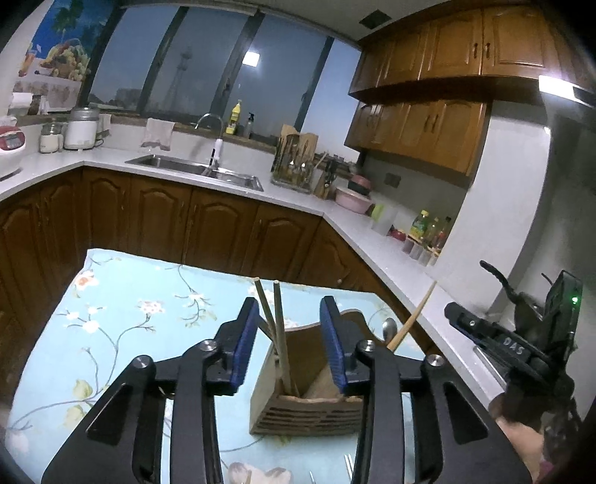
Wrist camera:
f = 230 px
1. How far does pixel x=345, y=283 lie from the point of view of this shot?
940 millimetres.
2. Can you estimate how far pixel x=480, y=244 is from pixel x=451, y=309?
725 millimetres.
3. From this vantage point, how far off is pixel x=141, y=237?
1096 millimetres.
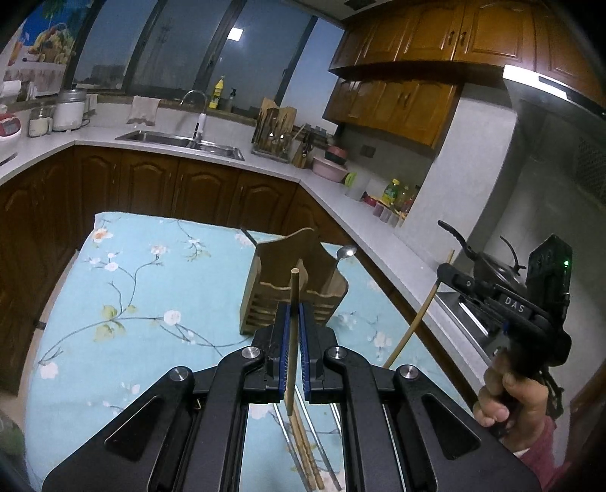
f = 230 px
4. How far does pixel x=235, y=67 lie from the point of view of this shot?
1412 millimetres.
5. Can you estimate how far pixel x=266, y=316 is from pixel x=381, y=396?
303 millimetres.
6. From this vantage point, how far off is pixel x=381, y=396?
64 millimetres.
